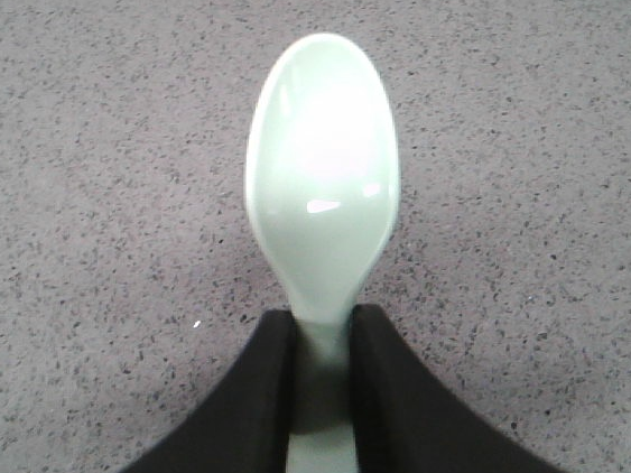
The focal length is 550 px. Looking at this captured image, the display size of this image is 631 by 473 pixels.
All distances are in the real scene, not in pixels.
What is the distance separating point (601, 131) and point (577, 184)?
33mm

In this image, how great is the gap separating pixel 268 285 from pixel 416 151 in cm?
10.1

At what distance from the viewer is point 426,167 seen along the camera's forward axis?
281 mm

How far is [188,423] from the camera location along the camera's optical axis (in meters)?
0.078

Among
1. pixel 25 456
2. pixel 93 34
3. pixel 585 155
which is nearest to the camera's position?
pixel 25 456

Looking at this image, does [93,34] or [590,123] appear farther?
[93,34]

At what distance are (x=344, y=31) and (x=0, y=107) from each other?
0.190m

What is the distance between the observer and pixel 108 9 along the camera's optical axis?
31.4cm

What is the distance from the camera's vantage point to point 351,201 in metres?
0.118

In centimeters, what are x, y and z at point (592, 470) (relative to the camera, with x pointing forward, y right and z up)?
(24.2, 11.7, -9.9)

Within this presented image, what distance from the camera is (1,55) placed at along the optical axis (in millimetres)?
307

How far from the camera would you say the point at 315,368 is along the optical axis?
112 millimetres

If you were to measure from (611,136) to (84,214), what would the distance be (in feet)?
0.885

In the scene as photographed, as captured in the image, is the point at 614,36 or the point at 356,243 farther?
the point at 614,36

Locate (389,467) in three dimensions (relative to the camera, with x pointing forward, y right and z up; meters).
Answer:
(0.077, 0.010, -0.031)

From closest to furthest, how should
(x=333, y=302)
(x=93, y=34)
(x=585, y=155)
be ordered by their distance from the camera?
(x=333, y=302) → (x=585, y=155) → (x=93, y=34)

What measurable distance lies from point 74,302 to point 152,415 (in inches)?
2.58

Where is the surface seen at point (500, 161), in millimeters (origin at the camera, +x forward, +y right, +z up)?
(280, 94, 38)

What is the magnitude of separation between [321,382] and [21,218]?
0.226m

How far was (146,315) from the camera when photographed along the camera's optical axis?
0.868 ft

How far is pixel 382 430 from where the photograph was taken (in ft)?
0.274

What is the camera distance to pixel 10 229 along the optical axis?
27.8 centimetres
